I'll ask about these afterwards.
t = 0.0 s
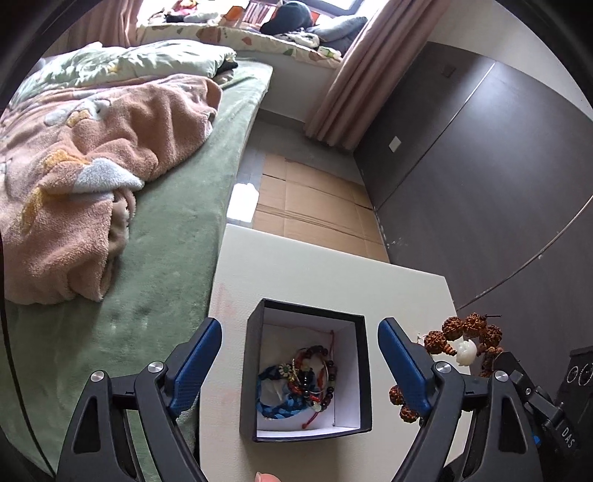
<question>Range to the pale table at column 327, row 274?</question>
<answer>about 29.8 centimeters</answer>
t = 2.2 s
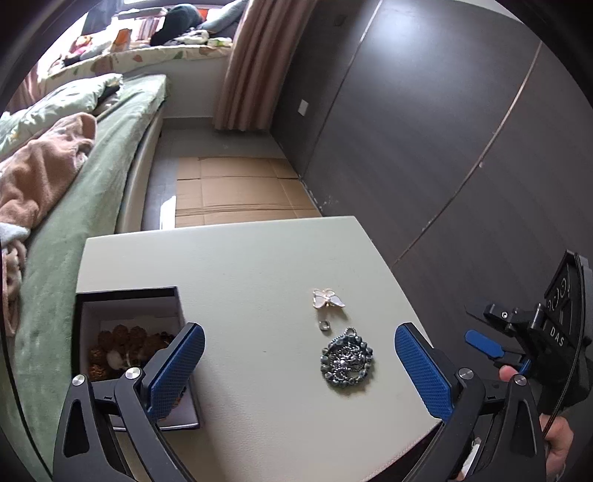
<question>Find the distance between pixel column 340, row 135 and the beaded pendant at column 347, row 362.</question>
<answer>about 94.0 centimeters</answer>
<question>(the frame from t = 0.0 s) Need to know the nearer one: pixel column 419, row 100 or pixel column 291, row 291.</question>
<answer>pixel column 291, row 291</answer>
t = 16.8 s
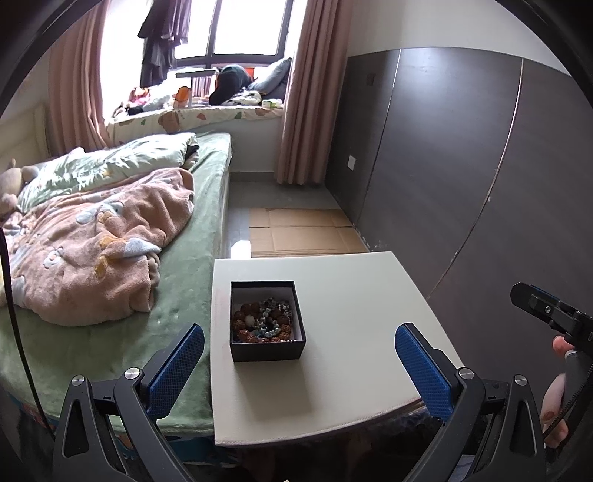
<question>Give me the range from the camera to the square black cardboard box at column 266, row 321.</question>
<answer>about 33.9 centimeters</answer>
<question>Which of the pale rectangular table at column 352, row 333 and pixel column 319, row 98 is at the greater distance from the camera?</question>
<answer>pixel column 319, row 98</answer>
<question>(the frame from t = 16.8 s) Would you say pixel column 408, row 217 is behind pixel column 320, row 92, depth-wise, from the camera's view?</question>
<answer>no</answer>
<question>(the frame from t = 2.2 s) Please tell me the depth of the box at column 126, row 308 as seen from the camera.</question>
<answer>about 15.6 centimeters</answer>
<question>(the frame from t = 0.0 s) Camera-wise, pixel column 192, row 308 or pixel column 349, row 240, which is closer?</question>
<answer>pixel column 192, row 308</answer>
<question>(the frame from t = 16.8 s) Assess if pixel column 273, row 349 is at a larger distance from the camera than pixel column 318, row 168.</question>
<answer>no</answer>
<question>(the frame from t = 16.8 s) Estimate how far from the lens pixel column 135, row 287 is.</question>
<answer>about 31.5 centimeters</answer>
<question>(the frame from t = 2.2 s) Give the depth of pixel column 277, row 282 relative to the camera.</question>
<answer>about 27.0 centimeters</answer>
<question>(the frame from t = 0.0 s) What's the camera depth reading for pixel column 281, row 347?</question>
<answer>about 21.1 centimeters</answer>
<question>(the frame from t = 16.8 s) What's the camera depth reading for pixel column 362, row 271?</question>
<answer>about 49.4 centimeters</answer>
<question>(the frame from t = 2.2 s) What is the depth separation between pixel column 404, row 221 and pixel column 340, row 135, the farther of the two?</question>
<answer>about 21.4 centimeters</answer>
